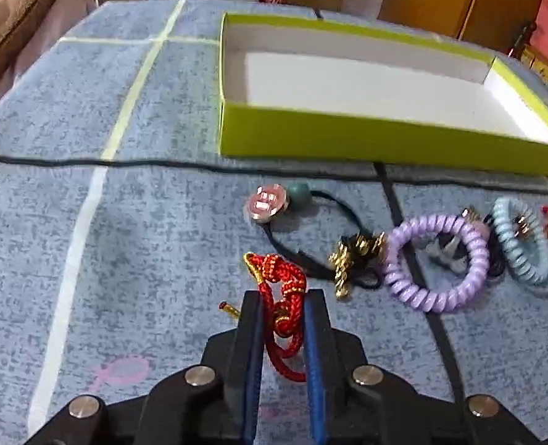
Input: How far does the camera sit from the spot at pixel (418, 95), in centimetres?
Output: 28.8 centimetres.
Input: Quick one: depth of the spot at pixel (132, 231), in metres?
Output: Close to 0.165 metres.
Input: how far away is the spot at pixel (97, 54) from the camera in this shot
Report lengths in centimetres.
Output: The depth is 26.9 centimetres.
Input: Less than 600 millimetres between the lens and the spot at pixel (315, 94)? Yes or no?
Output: Yes.
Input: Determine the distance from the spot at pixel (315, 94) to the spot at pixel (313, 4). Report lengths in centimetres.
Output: ~144.3 centimetres
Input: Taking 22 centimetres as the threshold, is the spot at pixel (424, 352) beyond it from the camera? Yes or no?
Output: No.
